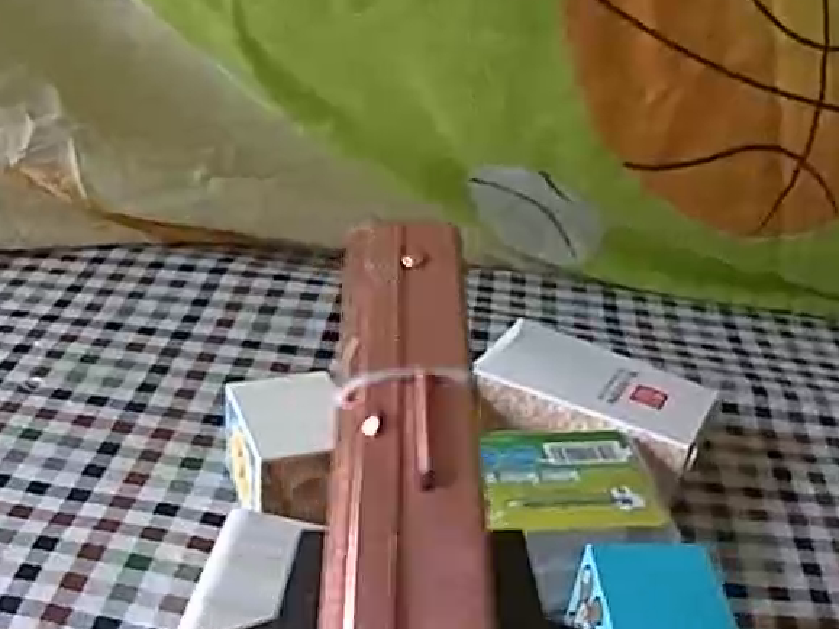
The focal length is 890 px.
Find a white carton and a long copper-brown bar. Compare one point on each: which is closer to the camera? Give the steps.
White carton: at (596, 403), depth ≈ 27.4 cm
Long copper-brown bar: at (407, 505), depth ≈ 9.7 cm
Comparison: 9.7 < 27.4
Answer: long copper-brown bar
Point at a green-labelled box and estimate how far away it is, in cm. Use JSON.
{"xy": [567, 483], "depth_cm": 23.7}
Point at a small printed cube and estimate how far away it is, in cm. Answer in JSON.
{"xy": [277, 447], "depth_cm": 23.2}
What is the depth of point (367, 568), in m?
0.091
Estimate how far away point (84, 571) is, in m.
0.220
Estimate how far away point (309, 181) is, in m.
0.370
